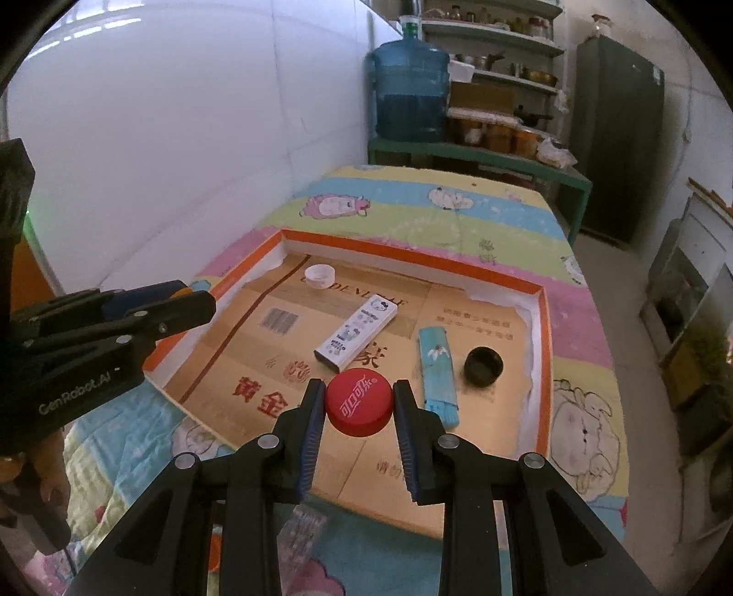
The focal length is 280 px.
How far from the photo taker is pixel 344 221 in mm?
402

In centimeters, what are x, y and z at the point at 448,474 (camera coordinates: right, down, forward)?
(2.5, 4.7, 6.9)

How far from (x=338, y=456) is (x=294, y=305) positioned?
0.147 meters

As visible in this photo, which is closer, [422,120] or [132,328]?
[132,328]

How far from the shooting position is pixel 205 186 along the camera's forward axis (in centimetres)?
31.6

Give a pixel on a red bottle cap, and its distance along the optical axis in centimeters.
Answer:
[360,404], 11.2 centimeters

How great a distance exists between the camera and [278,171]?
459 millimetres

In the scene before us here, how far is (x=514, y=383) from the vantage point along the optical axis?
195 mm

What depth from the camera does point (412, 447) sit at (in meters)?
0.079

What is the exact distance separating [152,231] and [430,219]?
1.236 feet

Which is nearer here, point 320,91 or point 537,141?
point 320,91

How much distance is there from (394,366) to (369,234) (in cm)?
21.4

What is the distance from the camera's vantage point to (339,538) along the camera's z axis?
0.419ft

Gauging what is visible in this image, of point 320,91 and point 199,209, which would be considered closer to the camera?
point 199,209

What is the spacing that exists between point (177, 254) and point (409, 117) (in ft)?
2.876

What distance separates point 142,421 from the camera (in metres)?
0.178

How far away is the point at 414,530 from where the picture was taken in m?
0.129

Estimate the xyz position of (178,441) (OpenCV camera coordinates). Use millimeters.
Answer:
(-142, 100, 170)
